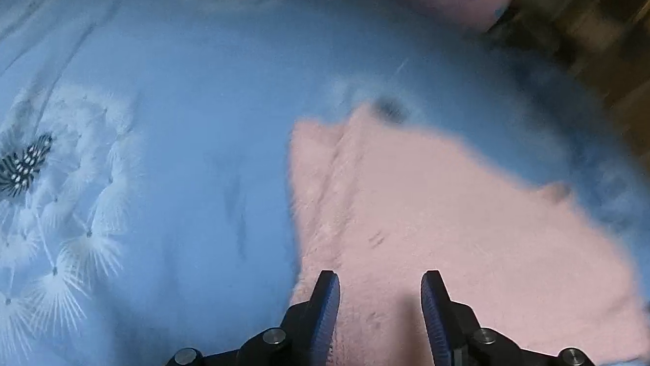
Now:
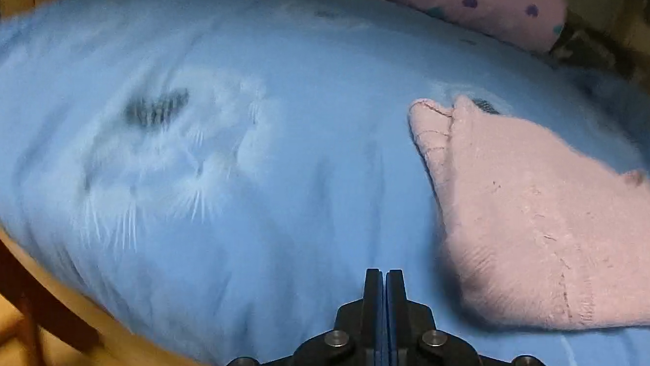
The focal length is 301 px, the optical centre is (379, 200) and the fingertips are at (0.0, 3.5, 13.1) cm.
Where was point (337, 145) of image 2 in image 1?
[195, 200]
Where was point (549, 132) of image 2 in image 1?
[459, 145]
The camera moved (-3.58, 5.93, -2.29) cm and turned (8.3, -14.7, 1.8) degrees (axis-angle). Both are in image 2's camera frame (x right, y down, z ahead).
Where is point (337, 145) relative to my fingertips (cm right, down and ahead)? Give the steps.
Same point in image 1: (195, 200)
Lens distortion: large, but it has little effect on this depth
Corrected for the turn = (195, 200) rotated by (-8.3, 14.7, -1.8) degrees = (288, 246)
Disparity in y = 246 - 145 = 101 px
Pixels from centre = 246 - 200 = 46 px
Depth = (focal length × move down - pixels from centre × move ahead) / disparity = (301 × 5.93 - 46 × (-2.29)) / 101 = (1784.93 - (-105.34)) / 101 = 1890.27 / 101 = 18.7 cm
Right of the camera = (x - centre x) × depth / focal length = (337 - 379) × 18.7 / 301 = -2.6 cm
Down from the camera = (y - centre y) × depth / focal length = (145 - 200) × 18.7 / 301 = -3.4 cm
Offset = (right, down, depth) - fingertips = (-2.6, -3.4, 18.7) - (0.0, 3.5, 13.1) = (-2.6, -6.9, 5.6) cm
Is that point where the fingertips would close? no
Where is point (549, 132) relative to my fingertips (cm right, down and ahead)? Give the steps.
Same point in image 1: (459, 145)
Lens distortion: too large to triangulate
Estimated depth ≈ 26.7 cm
Right of the camera ≈ 17.4 cm
Down from the camera ≈ -6.9 cm
Offset = (right, down, depth) - fingertips = (17.4, -6.9, 26.7) - (0.0, 3.5, 13.1) = (17.4, -10.4, 13.6) cm
Is that point where the fingertips would close? no
